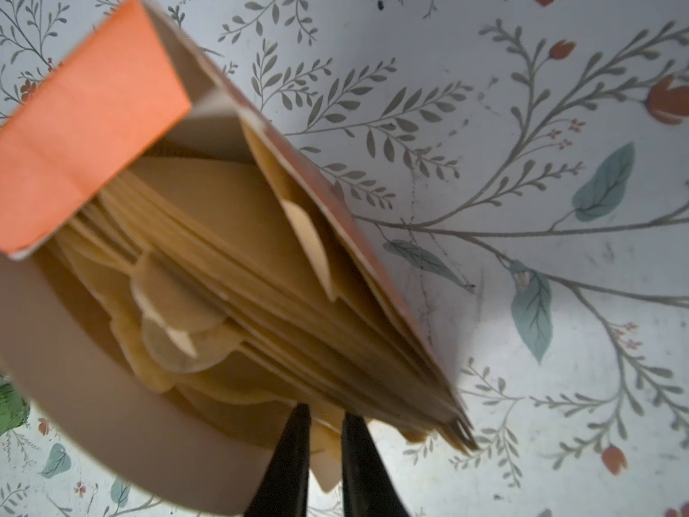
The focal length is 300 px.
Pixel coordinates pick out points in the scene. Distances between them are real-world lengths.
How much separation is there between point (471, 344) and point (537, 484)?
6.0 centimetres

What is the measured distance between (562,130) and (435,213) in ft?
0.189

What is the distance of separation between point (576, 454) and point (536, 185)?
10.5 cm

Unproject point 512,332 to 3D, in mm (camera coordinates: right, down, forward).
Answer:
(72, 30, 134)

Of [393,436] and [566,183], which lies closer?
[566,183]

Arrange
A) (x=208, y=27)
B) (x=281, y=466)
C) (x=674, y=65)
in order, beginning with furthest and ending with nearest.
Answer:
(x=208, y=27) > (x=674, y=65) > (x=281, y=466)

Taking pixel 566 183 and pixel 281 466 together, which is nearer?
pixel 281 466

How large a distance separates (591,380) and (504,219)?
7.0 centimetres

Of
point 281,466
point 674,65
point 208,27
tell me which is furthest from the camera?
point 208,27

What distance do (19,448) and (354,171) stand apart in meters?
0.308

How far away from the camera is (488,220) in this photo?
0.134 m

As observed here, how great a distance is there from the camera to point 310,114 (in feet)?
0.492

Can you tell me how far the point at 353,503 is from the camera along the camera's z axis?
0.216 ft

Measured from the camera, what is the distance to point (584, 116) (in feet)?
0.409

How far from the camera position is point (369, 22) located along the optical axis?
141 mm

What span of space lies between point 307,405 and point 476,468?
0.097 metres

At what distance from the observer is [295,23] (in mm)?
150

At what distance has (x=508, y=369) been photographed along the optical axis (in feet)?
0.444

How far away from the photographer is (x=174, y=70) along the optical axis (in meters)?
0.046

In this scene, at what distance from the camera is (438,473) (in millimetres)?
144

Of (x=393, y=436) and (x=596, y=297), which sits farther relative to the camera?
(x=393, y=436)

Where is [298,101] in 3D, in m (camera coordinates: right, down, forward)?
(-0.025, -0.076, 0.151)

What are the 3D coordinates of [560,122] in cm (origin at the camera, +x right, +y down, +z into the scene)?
(8.8, -5.2, 12.6)
